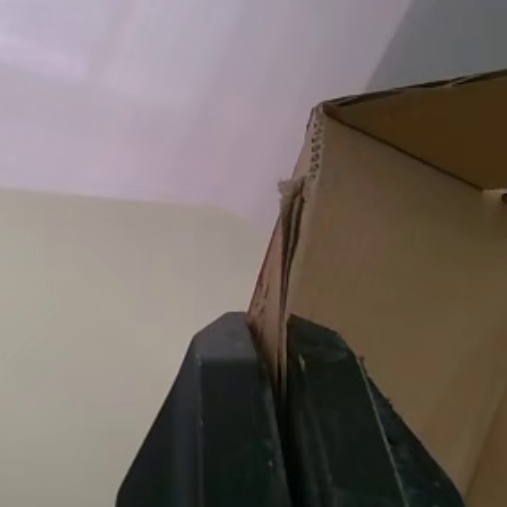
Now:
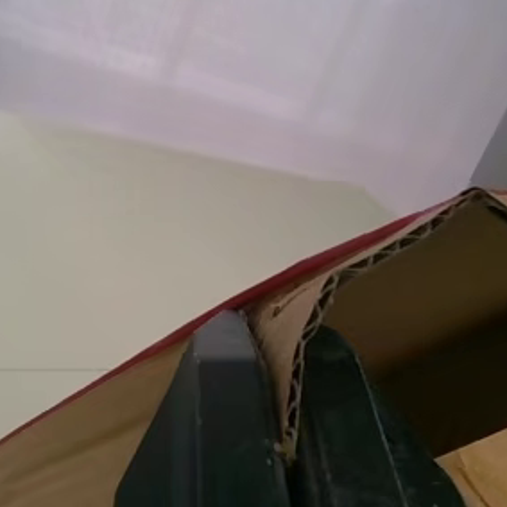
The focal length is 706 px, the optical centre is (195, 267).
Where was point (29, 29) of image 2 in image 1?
out of view
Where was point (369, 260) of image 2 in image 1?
on the gripper
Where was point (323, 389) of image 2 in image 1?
on the gripper
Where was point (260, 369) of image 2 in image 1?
on the gripper
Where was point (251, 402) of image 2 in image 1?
on the gripper
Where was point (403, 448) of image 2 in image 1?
on the gripper
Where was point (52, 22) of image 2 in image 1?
out of view
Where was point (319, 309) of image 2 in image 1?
on the gripper
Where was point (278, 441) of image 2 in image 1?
on the gripper
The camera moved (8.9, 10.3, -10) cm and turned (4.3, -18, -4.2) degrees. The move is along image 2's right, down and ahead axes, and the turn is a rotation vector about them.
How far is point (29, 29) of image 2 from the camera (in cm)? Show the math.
In image 1: out of view, so can't triangulate
Estimated depth ≈ 79.5 cm
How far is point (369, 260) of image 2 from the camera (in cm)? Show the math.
In image 1: it moves with the camera, so can't triangulate
Estimated depth ≈ 8.6 cm
